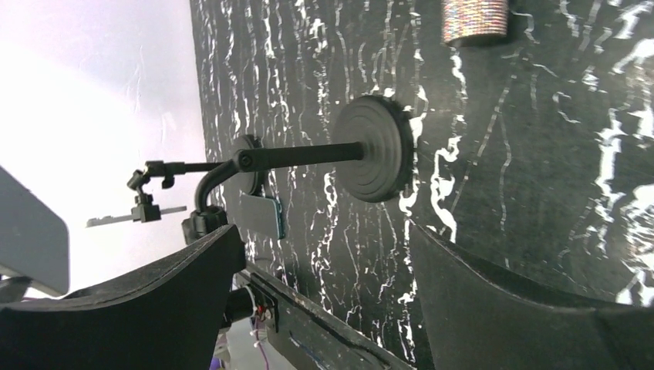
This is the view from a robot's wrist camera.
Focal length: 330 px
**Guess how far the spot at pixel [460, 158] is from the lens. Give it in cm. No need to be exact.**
Approx. 28 centimetres

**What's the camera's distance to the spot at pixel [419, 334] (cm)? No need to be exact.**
Approx. 34 centimetres

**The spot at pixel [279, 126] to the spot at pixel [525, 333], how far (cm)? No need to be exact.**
Approx. 49 centimetres

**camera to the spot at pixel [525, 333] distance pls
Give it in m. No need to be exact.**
Approx. 0.06 metres

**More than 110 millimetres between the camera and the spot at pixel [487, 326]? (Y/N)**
N

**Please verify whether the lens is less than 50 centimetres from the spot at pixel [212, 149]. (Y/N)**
N

